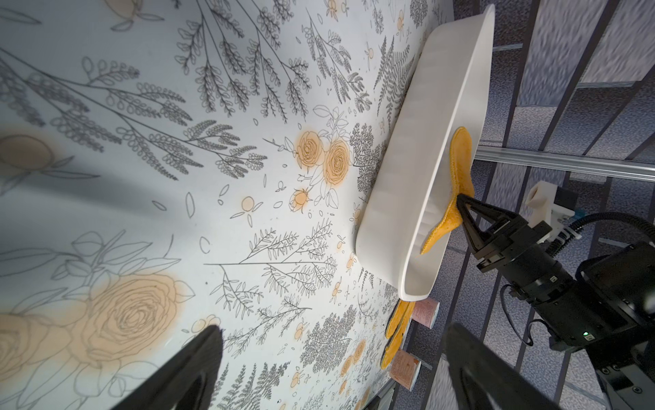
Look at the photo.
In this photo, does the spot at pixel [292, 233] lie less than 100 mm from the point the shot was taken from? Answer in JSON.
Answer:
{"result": false}
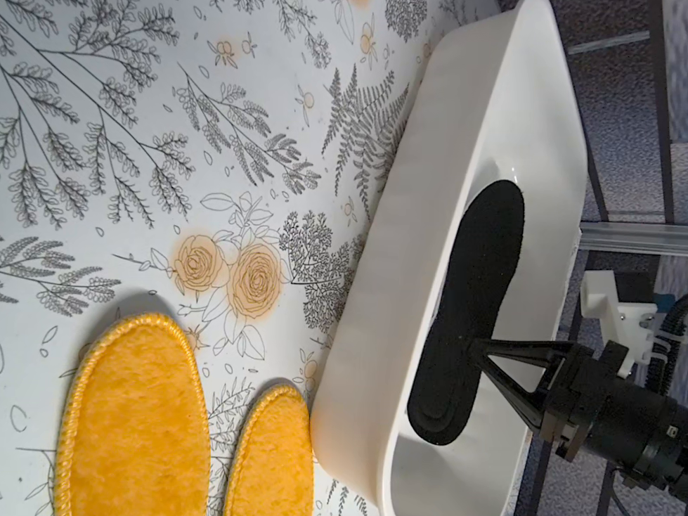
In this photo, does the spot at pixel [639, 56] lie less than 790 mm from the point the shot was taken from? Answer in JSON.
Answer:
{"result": true}
